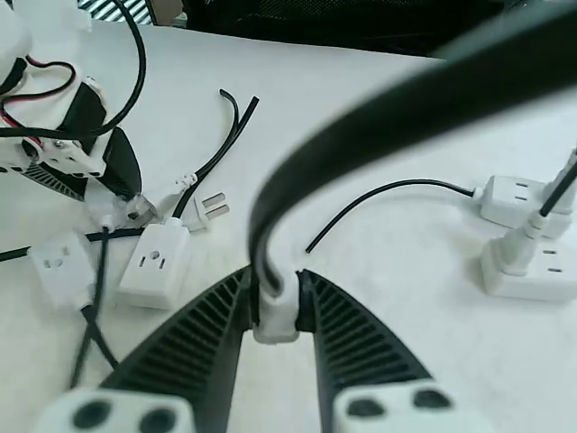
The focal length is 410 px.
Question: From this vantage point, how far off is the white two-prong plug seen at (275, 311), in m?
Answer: 0.122 m

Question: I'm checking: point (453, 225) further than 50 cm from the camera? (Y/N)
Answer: N

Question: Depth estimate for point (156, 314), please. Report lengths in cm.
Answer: 24.0 cm

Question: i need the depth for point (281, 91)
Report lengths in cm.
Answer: 36.0 cm

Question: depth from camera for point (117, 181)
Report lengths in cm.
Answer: 24.5 cm

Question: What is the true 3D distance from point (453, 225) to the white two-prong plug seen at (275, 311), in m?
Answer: 0.183 m

